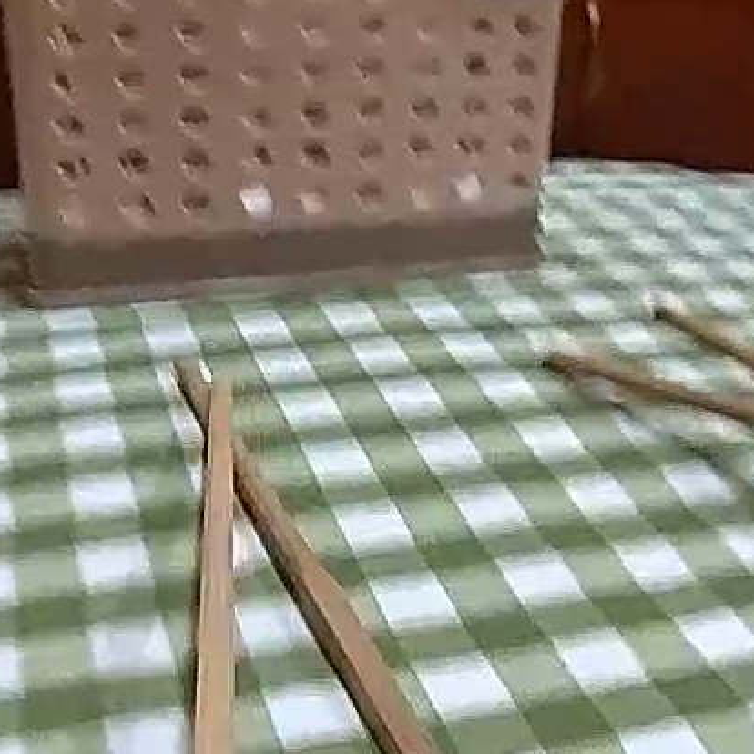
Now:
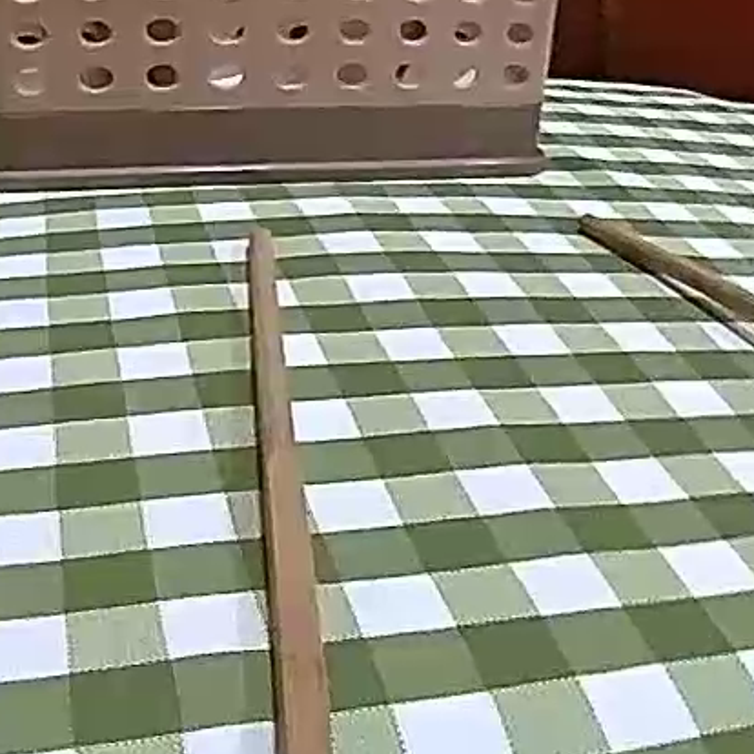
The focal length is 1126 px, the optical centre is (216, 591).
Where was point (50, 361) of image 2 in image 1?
[129, 479]
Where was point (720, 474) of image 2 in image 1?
[722, 551]
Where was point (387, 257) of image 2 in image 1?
[414, 366]
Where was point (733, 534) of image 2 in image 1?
[737, 605]
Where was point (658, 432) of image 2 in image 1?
[667, 517]
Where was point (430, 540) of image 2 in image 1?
[481, 625]
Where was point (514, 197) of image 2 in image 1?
[520, 297]
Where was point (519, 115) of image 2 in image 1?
[521, 218]
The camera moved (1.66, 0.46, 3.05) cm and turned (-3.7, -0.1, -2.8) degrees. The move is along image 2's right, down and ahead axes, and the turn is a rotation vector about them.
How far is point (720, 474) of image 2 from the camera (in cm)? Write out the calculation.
In image 1: (722, 551)
Lens distortion: too large to triangulate
Depth: about 20.2 cm
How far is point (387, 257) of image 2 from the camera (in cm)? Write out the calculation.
In image 1: (414, 366)
Lens distortion: too large to triangulate
Depth: about 27.4 cm
